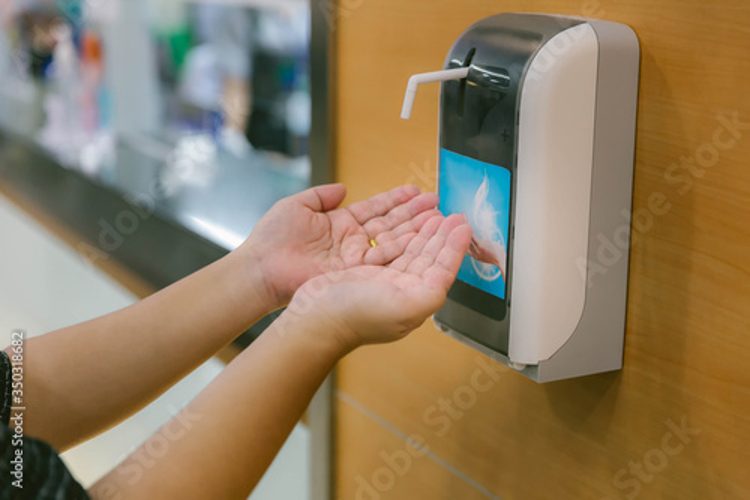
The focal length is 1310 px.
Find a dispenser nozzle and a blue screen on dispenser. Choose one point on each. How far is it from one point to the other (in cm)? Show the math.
Dispenser nozzle: pixel (428, 80), depth: about 93.9 cm
Blue screen on dispenser: pixel (482, 216), depth: about 96.5 cm
Difference in the image plane: about 10.5 cm
Depth difference = 96.5 - 93.9 = 2.6 cm
Distance = sqrt(difference in the image plane^2 + depth difference^2) = sqrt(10.5^2 + 2.6^2) = 10.8 cm
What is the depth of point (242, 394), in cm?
89.0
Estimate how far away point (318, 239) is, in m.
1.06
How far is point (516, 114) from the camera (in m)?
0.91
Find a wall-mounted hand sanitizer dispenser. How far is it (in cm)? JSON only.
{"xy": [539, 188], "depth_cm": 92.0}
